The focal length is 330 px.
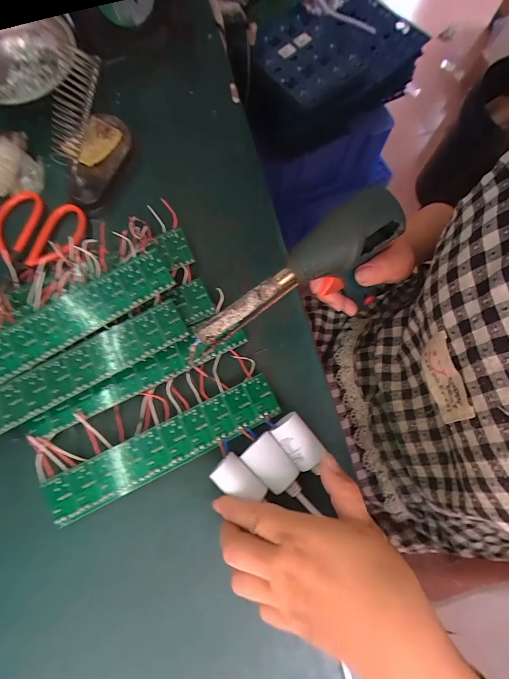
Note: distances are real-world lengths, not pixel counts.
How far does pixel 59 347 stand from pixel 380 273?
269 mm

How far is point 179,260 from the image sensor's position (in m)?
0.319

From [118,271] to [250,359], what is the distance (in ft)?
0.456

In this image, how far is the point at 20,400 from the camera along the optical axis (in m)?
0.269

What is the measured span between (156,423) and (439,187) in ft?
4.466

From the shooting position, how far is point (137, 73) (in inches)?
14.56

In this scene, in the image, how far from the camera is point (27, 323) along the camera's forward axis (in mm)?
276

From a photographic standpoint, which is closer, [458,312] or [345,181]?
[458,312]

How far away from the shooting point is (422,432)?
0.280 meters

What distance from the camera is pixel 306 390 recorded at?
1.041ft

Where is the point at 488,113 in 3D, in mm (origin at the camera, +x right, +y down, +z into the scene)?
(706, -683, 1007)

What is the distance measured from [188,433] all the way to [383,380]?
18.6 cm

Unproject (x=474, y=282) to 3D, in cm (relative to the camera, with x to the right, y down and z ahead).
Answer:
(14.0, -3.7, 21.3)

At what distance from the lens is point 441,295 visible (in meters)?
0.233

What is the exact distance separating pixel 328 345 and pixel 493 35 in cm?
138.0

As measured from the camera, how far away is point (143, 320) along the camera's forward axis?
28.7 centimetres

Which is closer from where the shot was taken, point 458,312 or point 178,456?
point 458,312

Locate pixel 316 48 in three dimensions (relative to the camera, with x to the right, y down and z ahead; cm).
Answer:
(11.2, -52.3, 59.9)

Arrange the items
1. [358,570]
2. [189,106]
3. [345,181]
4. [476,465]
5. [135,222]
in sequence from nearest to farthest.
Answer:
[358,570] < [476,465] < [135,222] < [189,106] < [345,181]

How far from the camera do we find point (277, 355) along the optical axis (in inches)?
12.38

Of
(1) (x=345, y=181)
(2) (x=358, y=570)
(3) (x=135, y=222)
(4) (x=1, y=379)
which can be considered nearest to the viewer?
(2) (x=358, y=570)

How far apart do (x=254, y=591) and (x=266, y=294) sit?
0.199 meters

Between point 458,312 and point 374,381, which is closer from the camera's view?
point 458,312
